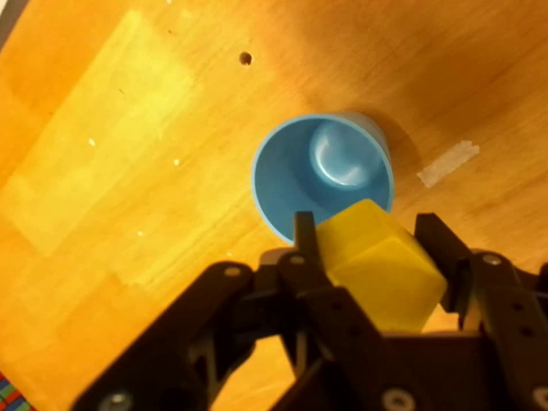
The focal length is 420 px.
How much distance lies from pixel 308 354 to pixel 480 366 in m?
0.037

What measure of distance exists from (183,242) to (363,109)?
19.2cm

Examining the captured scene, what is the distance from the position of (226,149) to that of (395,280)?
8.32 inches

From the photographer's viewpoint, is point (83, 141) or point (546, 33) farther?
point (83, 141)

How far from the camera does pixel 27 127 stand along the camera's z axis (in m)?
0.393

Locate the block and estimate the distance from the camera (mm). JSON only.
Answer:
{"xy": [384, 269], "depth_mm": 136}

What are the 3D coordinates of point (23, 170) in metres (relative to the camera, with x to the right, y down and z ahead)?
(-0.239, -0.033, 0.414)

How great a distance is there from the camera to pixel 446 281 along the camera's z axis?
13.4 centimetres

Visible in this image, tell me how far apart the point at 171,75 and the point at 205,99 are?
0.032 m

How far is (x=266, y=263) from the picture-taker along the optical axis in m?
0.133

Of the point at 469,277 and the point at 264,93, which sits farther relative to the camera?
the point at 264,93

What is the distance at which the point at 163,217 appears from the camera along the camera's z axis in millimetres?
367

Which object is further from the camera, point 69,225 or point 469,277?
point 69,225

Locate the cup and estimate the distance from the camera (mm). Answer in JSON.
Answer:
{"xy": [295, 171], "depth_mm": 274}

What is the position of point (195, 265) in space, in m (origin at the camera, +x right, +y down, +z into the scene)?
(-0.069, 0.053, 0.372)

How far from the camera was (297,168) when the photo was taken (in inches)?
10.84

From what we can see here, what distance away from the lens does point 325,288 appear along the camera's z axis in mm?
102

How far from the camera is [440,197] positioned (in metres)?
0.275

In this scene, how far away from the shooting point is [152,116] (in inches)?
13.28
